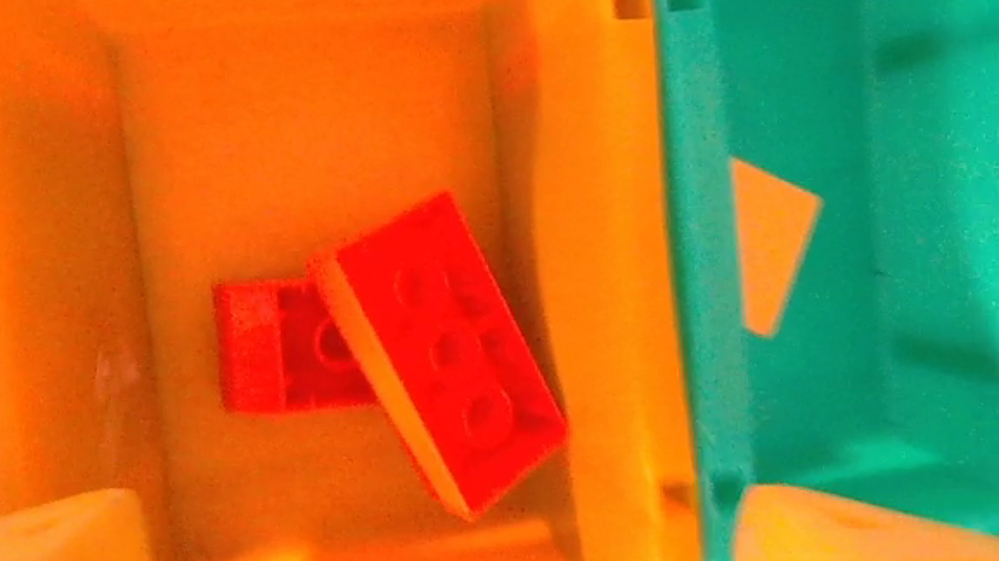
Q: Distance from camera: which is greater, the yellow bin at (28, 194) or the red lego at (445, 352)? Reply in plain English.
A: The more distant is the red lego.
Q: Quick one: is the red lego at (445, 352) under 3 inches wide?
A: yes
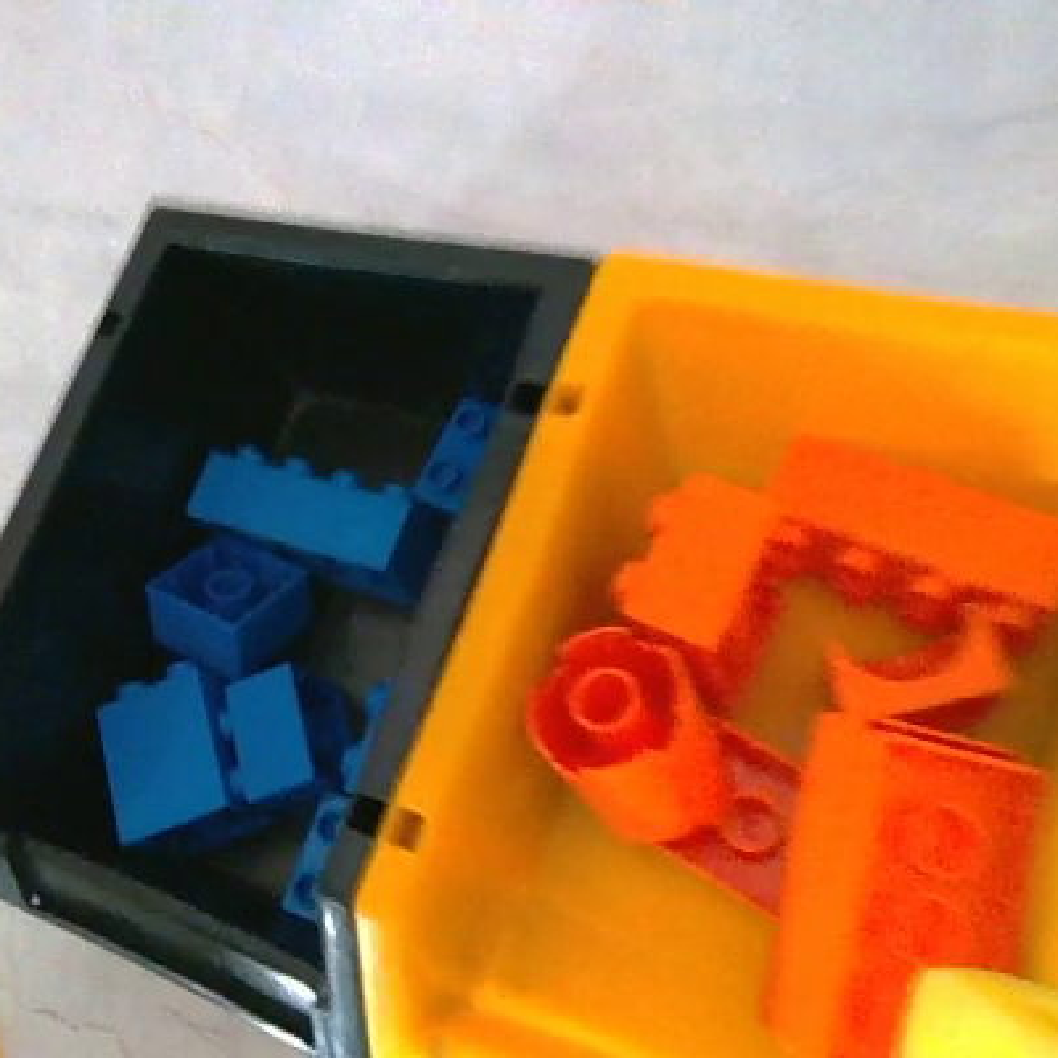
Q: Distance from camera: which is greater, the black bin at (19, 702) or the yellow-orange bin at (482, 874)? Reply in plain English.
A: The more distant is the black bin.
